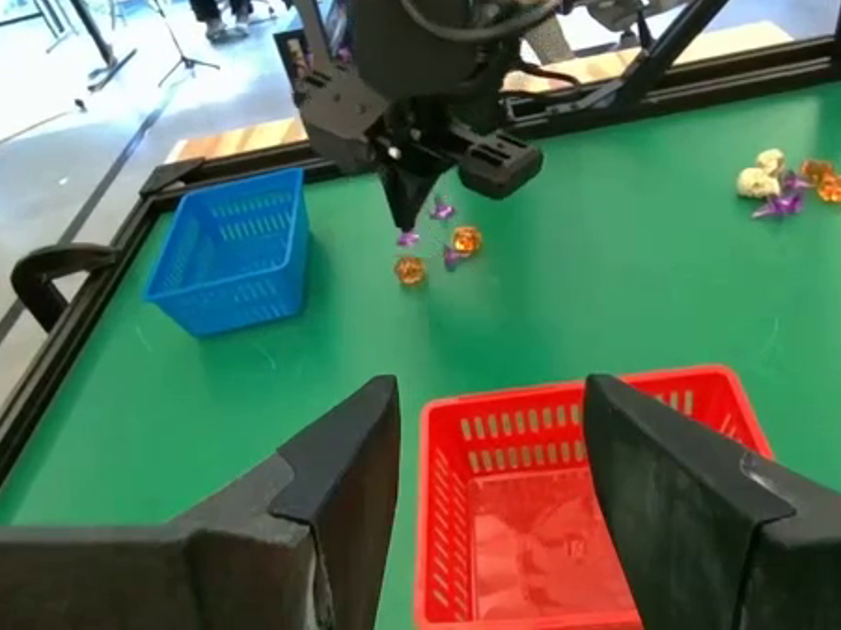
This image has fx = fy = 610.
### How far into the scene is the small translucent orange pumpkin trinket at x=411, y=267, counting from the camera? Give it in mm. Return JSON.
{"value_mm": 483}

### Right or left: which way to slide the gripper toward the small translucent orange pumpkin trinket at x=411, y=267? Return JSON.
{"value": "left"}

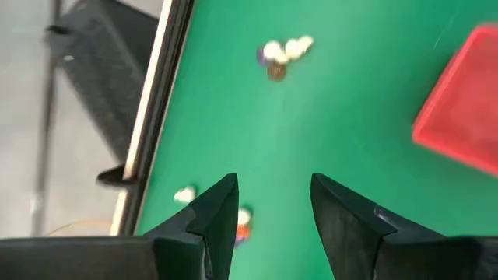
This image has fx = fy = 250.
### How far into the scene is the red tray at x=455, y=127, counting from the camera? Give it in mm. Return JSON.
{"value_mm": 290}

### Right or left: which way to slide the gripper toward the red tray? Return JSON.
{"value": "right"}

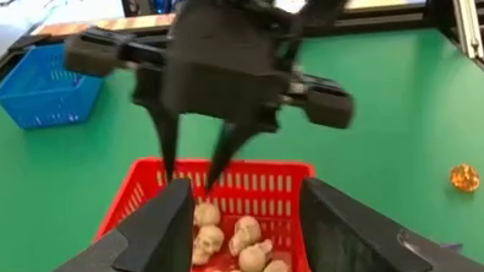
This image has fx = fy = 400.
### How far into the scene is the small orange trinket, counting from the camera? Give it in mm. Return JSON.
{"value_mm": 342}

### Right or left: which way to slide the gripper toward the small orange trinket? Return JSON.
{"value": "right"}

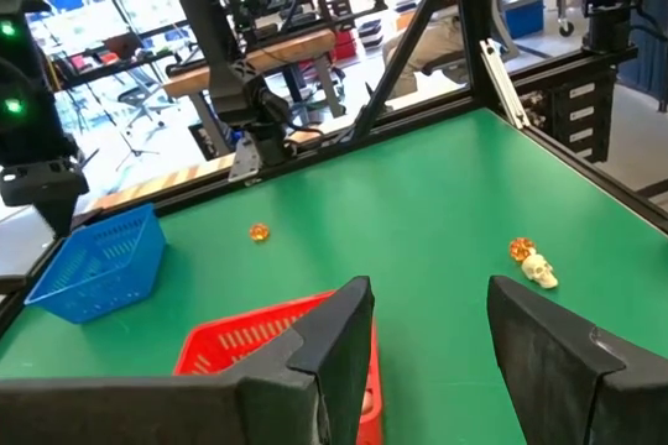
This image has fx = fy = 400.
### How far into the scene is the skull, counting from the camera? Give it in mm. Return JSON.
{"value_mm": 338}

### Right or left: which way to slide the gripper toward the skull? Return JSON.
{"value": "right"}

